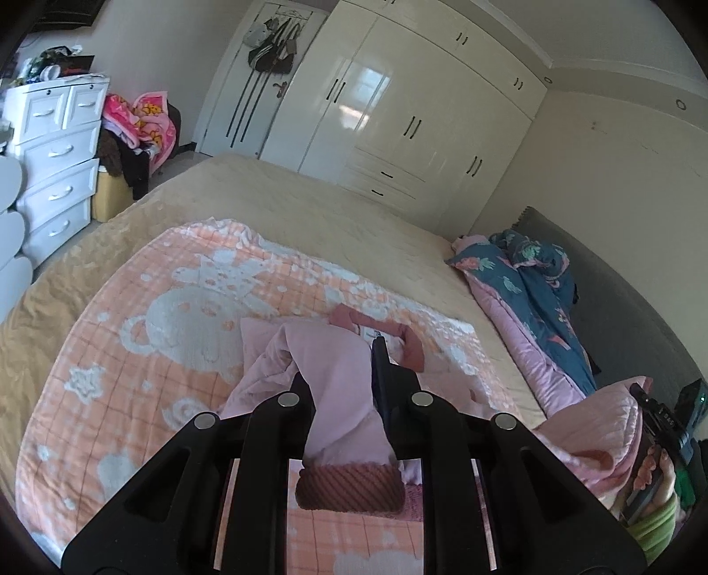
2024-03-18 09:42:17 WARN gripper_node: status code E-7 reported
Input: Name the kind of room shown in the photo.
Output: It is a bedroom.
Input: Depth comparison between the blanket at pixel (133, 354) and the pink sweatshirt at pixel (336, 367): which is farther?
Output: the blanket
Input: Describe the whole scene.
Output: A pink garment lies on an orange and white patterned blanket spread over a large bed, with black gripper jaws in the foreground. Glossy white wardrobes stand behind the bed, with a white chest of drawers on the left and a dark grey headboard on the right. A hand holding another black device is visible at the right edge, near a dark teal floral cover.
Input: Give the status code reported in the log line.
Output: The reported status code is E-7.
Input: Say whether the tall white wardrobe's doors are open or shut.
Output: The wardrobe's doors are shut.
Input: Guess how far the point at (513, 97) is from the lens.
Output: The camera is 207.9 cm from the point at (513, 97).
